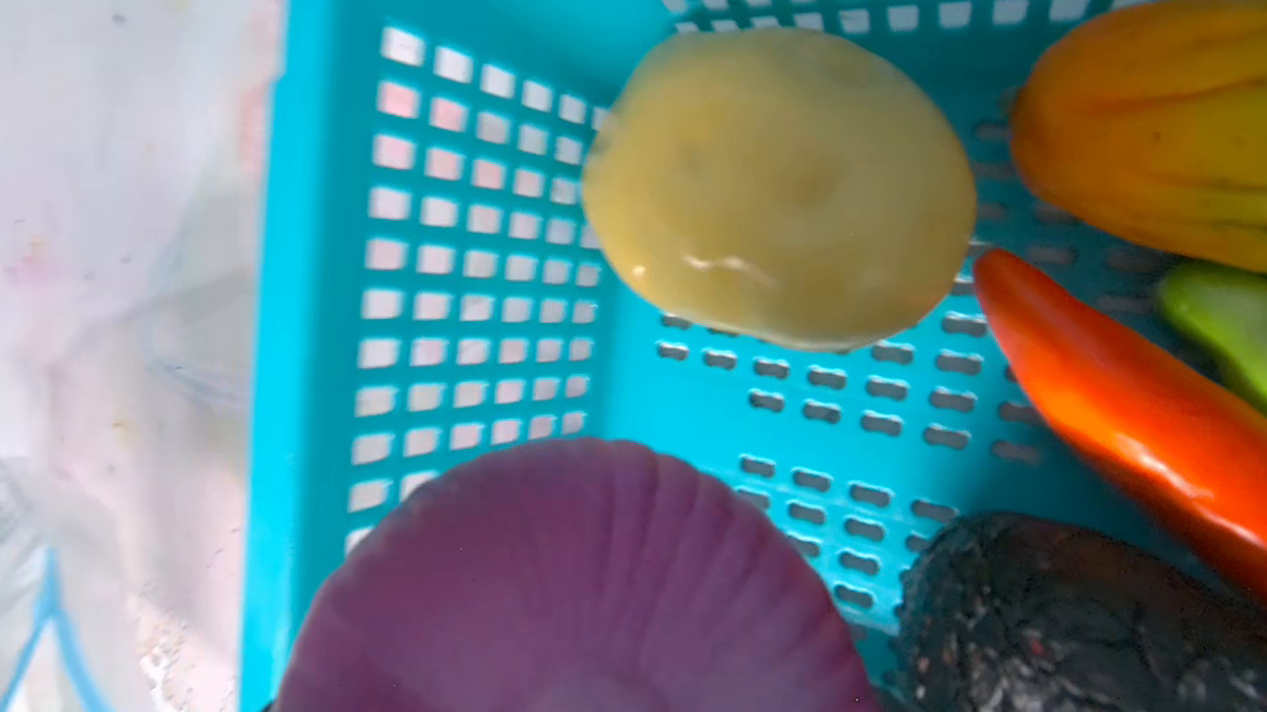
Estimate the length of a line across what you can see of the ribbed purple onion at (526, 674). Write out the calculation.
Real span ≈ 6.1 cm
Opposite edges: (286, 674), (865, 674)
Span in pixels = 865 − 286 = 579 px
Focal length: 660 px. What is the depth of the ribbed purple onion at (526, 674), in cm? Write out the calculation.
Depth = focal length × real span ÷ span in pixels = 660 × 6.1 ÷ 579 = 7.0 cm
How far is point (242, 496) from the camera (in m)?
0.324
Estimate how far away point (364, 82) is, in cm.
14.0
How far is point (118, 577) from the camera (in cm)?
38.5
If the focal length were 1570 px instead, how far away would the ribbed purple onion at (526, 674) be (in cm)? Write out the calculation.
Depth = focal length × real span ÷ span in pixels = 1570 × 6.1 ÷ 579 = 16.5 cm
